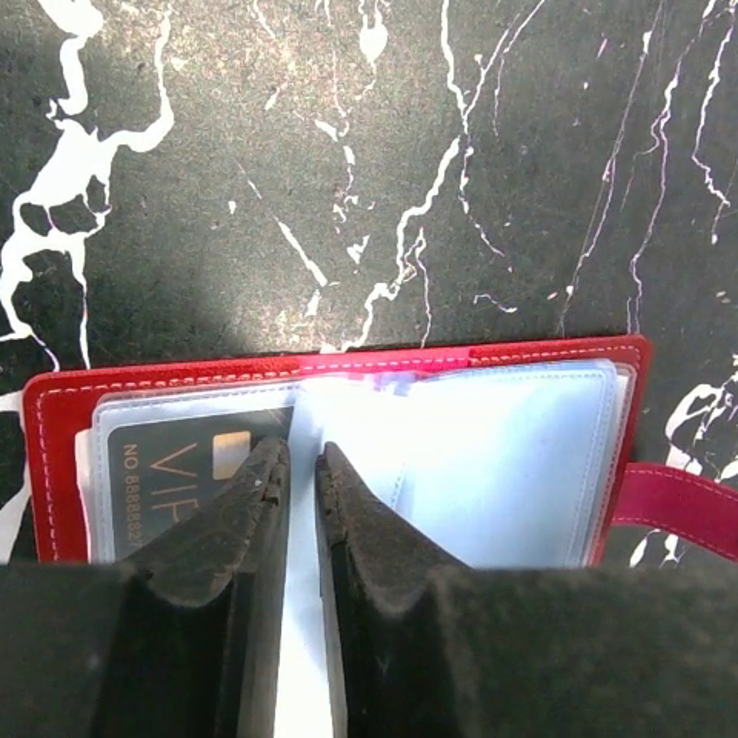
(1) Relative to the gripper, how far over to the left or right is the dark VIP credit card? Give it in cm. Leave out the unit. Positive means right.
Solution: -2.7
